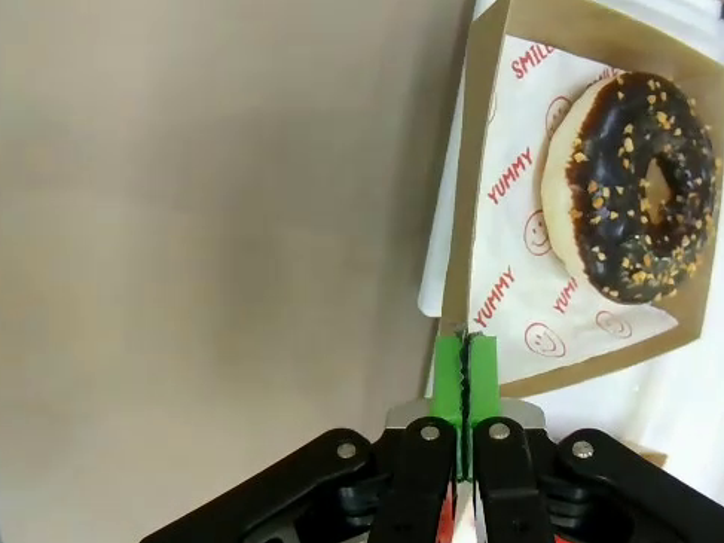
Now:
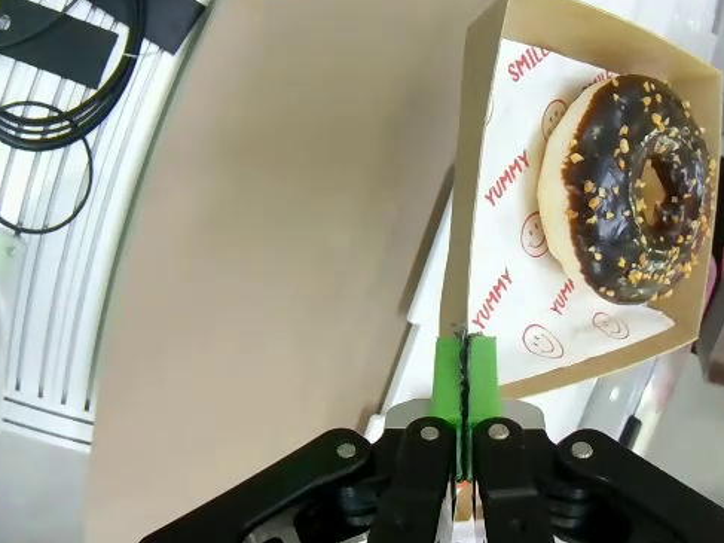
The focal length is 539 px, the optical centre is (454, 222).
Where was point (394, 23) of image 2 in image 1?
out of view
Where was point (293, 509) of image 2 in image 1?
on the gripper
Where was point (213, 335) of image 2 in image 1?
[82, 365]
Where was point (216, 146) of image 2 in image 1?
[19, 45]
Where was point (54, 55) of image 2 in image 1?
out of view
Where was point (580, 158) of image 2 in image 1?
moved
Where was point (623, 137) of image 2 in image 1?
moved
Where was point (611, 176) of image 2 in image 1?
moved
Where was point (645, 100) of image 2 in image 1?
moved
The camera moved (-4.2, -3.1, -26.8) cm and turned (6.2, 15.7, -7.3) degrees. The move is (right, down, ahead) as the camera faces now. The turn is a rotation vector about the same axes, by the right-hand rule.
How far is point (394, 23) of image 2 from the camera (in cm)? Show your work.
Same point in image 1: out of view, so can't triangulate
Depth by eye: about 45.3 cm
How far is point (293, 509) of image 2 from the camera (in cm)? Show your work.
Same point in image 1: it moves with the camera, so can't triangulate
Depth by eye: about 8.3 cm
